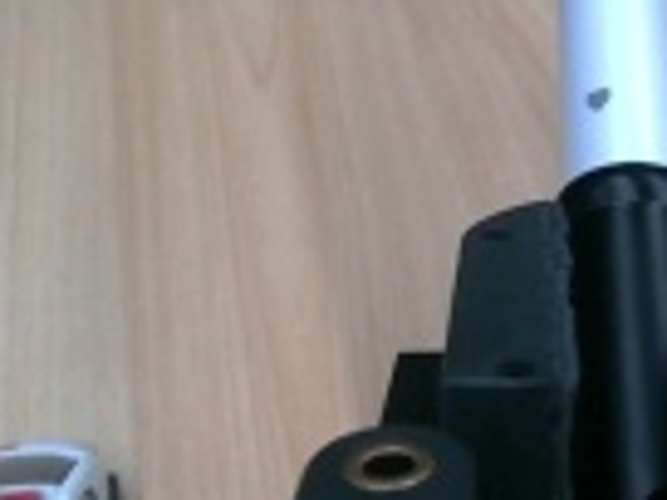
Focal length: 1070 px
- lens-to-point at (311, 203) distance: 30.0 cm.
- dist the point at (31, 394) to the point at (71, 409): 1.0 cm.
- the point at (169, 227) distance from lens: 29.2 cm.
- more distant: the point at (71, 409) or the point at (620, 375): The point at (71, 409).
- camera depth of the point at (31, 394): 26.0 cm.
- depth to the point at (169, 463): 25.1 cm.
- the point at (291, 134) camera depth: 31.5 cm.
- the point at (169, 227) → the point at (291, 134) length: 4.7 cm.
